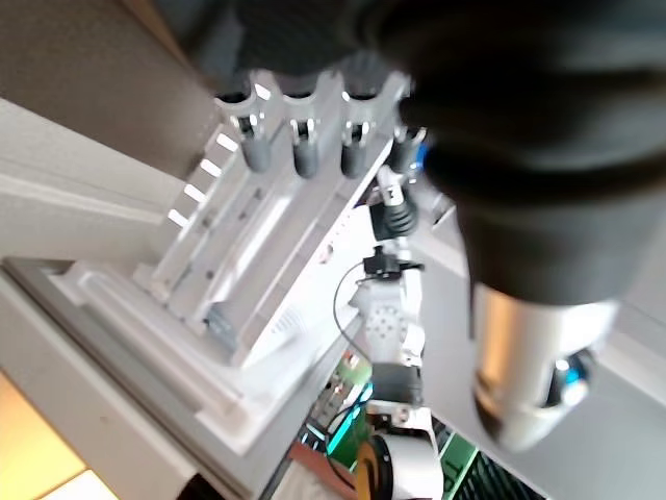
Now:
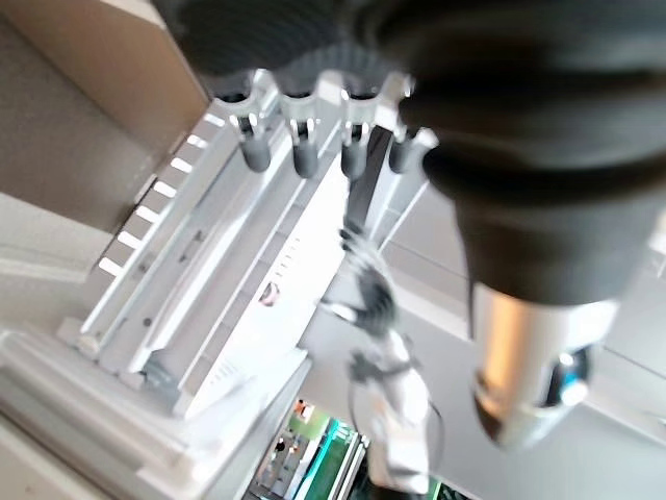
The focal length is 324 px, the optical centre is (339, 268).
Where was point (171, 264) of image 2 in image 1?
[231, 220]
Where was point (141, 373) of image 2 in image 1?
[203, 321]
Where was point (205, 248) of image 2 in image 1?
[264, 207]
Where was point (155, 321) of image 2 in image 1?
[217, 274]
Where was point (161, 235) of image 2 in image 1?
[223, 191]
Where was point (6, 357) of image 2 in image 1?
[89, 297]
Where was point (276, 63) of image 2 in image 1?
on the gripper
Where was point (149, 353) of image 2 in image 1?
[211, 304]
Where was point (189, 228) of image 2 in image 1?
[249, 186]
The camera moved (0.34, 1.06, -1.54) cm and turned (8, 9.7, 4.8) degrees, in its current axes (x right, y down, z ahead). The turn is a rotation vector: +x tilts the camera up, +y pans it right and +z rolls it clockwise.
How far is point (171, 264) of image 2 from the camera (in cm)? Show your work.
Same point in image 1: (231, 220)
Lens distortion: small
Without the rotation = (231, 220) rotated by (-8, -9.7, -4.8) degrees = (165, 276)
Disparity in y = 276 - 264 = 12 px
Pixels from centre = 276 - 268 = 8 px
Depth = (focal length * move down - pixels from centre * move ahead) / disparity = (324 * 1.06 - 8 * (-1.54)) / 12 = (343.44 - (-12.32)) / 12 = 355.76 / 12 = 29.6 cm
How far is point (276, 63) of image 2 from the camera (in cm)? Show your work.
Same point in image 1: it moves with the camera, so can't triangulate
Depth ~ 7.7 cm
